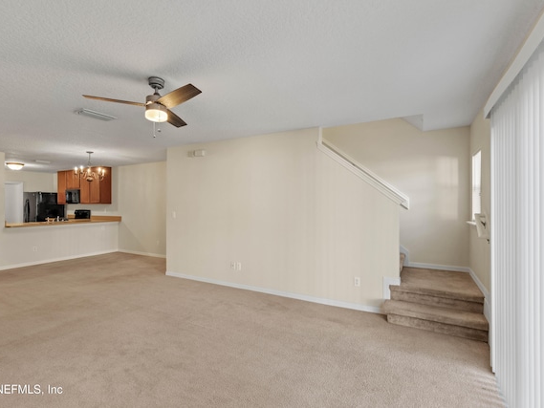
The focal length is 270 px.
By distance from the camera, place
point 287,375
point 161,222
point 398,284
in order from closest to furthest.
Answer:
1. point 287,375
2. point 398,284
3. point 161,222

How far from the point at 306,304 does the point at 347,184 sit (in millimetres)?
1879

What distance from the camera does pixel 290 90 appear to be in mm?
2819

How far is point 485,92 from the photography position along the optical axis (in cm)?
292

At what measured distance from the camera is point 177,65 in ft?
7.38

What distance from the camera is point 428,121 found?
4019 mm

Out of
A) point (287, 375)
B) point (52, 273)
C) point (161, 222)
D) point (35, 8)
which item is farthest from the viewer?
point (161, 222)

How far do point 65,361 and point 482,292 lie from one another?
4.59m

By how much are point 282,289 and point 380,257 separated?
1596 millimetres

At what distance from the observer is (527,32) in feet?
6.16

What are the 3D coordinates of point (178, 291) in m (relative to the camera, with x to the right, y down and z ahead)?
(-1.59, 1.48, 4.47)

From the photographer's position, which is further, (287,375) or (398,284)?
(398,284)

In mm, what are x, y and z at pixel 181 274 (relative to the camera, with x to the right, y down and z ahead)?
(-1845, 1430, 5364)

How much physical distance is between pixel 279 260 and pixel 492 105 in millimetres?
3225

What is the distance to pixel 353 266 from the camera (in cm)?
392

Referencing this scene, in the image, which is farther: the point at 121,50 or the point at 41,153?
the point at 41,153

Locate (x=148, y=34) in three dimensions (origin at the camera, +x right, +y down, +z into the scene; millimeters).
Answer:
(-865, -1183, 1845)

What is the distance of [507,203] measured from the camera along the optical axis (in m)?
2.17

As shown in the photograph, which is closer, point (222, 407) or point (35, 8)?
point (35, 8)

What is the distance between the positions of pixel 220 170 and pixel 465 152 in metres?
4.08

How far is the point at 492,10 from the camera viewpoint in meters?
1.67

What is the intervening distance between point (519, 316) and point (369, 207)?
6.83 feet

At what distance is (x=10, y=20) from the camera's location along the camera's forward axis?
1653 mm
